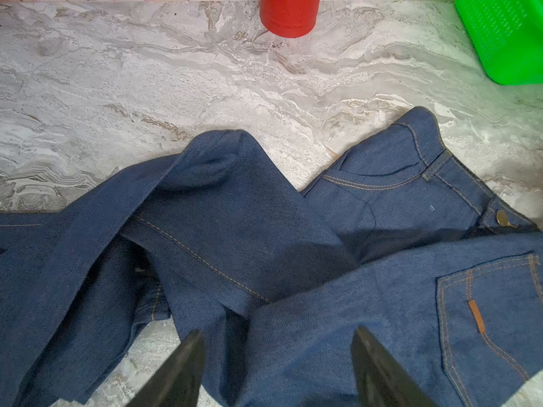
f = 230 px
Input: If y grows downward from the top of the photo, does the back pocket at <494, 310> have a bigger y than the brass button at <502, 218>?
Output: yes
Input: Is the back pocket at <494, 310> closer to the image's left edge than to its right edge?
Output: no
Input: Which border of the image, left or right, is farther from the brass button at <502, 218>?
Output: left
Input: Viewed in portrait after a clockwise quarter-turn, does the brass button at <502, 218> lie toward the bottom or top?
Output: bottom
